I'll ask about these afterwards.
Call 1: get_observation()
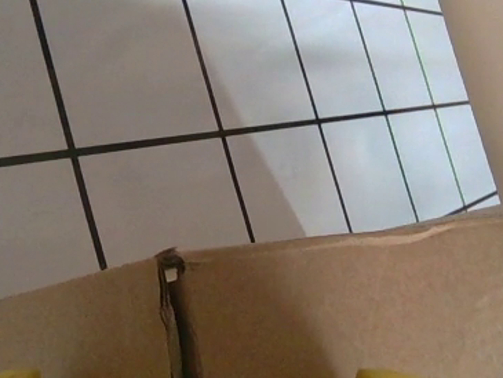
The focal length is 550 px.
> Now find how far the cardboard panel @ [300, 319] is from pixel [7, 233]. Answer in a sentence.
Between pixel [7, 233] and the cardboard panel @ [300, 319], the distance is 15.7 cm.
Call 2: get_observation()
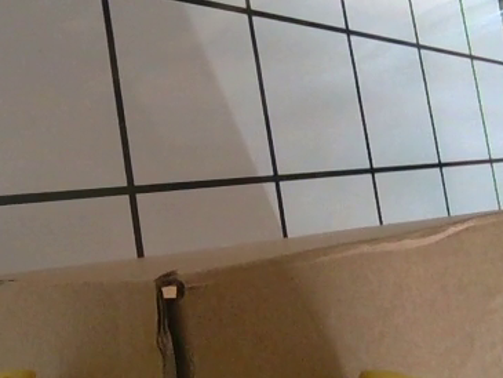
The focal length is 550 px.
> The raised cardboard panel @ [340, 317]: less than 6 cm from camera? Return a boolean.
false
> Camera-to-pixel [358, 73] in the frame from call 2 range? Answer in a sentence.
The z-distance from the camera to pixel [358, 73] in the frame from call 2 is 39.9 cm.
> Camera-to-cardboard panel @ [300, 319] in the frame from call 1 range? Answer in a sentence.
The cardboard panel @ [300, 319] in the frame from call 1 appears at a camera distance of 9.2 cm.
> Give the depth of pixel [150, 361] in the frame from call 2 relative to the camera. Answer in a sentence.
The picture puts pixel [150, 361] in the frame from call 2 at a depth of 7.6 cm.
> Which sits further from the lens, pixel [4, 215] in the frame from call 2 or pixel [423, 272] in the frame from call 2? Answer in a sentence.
Comparing pixel [4, 215] in the frame from call 2 and pixel [423, 272] in the frame from call 2, the more distant object is pixel [4, 215] in the frame from call 2.
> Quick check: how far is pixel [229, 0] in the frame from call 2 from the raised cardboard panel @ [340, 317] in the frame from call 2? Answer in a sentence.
The straight-line distance between pixel [229, 0] in the frame from call 2 and the raised cardboard panel @ [340, 317] in the frame from call 2 is 25.4 cm.
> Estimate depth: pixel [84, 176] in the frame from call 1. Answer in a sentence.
In camera coordinates, pixel [84, 176] in the frame from call 1 has a depth of 24.1 cm.
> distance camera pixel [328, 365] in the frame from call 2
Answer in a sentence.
Measured from the camera, pixel [328, 365] in the frame from call 2 is 9.4 cm away.
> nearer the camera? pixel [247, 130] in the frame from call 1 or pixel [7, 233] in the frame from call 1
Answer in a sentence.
Of pixel [247, 130] in the frame from call 1 and pixel [7, 233] in the frame from call 1, the one in front from the camera's view is pixel [7, 233] in the frame from call 1.
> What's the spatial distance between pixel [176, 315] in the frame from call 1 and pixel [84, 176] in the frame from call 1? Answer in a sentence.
Measured point to point, pixel [176, 315] in the frame from call 1 and pixel [84, 176] in the frame from call 1 are 17.9 cm apart.
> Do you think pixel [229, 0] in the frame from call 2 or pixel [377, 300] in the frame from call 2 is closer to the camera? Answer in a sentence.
Pixel [229, 0] in the frame from call 2 and pixel [377, 300] in the frame from call 2 differ in depth, and the closer of them is pixel [377, 300] in the frame from call 2.
